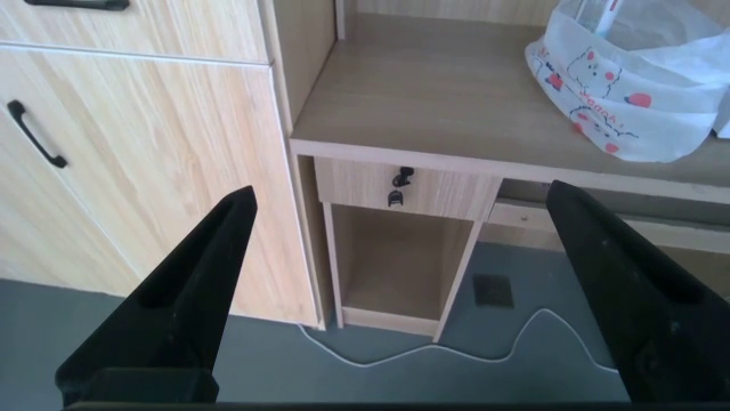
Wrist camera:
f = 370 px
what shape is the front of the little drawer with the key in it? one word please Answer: rectangular
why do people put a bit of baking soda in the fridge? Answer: it helps soak up bad smells.
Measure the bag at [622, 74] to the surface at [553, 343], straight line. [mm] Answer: 767 millimeters.
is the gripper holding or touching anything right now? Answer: no, nothing
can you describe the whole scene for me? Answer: it's a view down at light wood-look furniture, with a cabinet on the left and a desk-like surface with a small drawer and an open cubby under it. a white plastic bag with cute cartoon prints sits on the surface at the right. a pale cable runs across the grey floor, and two dark gripper fingers show in the foreground.
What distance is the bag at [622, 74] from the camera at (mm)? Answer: 468 millimeters.
